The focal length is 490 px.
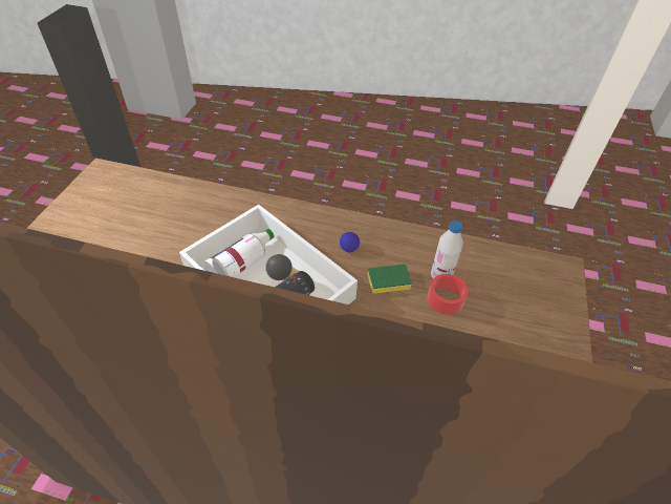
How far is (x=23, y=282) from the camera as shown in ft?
2.251

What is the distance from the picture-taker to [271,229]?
138.5 cm

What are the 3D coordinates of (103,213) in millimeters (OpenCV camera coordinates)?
(-683, -113, 1446)

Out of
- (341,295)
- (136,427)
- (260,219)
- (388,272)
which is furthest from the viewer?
(260,219)

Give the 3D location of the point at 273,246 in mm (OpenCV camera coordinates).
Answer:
(-174, -16, 1373)

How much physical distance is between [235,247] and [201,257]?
146 mm

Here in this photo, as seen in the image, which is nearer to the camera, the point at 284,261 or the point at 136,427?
the point at 136,427

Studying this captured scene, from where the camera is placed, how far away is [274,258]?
121.6 cm

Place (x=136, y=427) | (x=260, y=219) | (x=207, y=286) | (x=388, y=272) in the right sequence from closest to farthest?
1. (x=207, y=286)
2. (x=136, y=427)
3. (x=388, y=272)
4. (x=260, y=219)

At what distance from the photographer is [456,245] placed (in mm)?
1204

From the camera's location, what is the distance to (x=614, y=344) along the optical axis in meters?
2.262

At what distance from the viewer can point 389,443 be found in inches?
29.50

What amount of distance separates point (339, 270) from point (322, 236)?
8.10 inches

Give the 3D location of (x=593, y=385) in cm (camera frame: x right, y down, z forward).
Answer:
(26.6, 13.8, 50.6)

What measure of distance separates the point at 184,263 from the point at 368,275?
482mm

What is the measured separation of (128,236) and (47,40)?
4.563 feet

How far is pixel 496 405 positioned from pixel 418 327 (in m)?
0.152

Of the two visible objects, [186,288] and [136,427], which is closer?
[186,288]

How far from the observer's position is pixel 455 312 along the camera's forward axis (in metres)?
1.236

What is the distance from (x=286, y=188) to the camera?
2928 mm

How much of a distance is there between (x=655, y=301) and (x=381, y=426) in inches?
90.38

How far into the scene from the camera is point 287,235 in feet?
4.362
